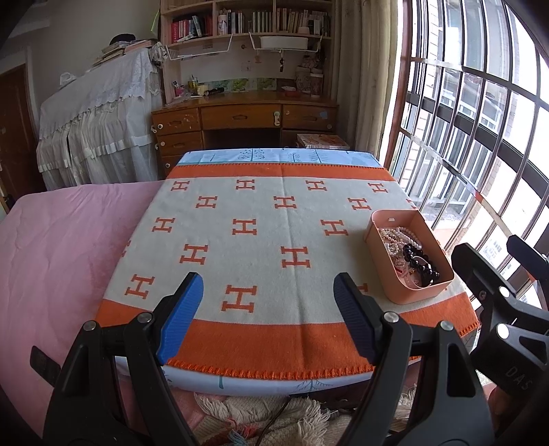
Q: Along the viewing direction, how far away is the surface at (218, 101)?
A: Approx. 1132 mm.
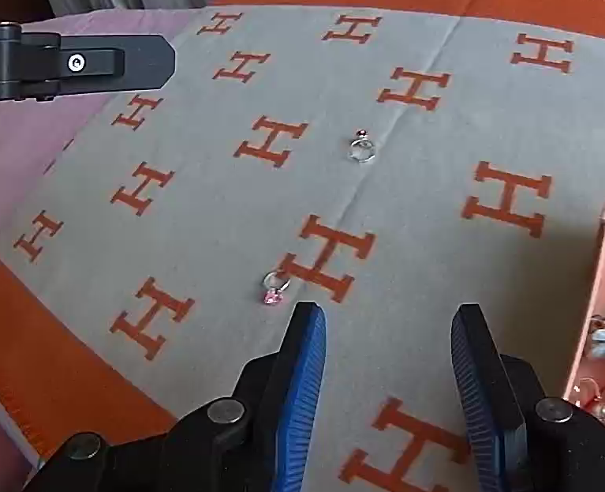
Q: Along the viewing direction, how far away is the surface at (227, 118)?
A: Approx. 376 mm.
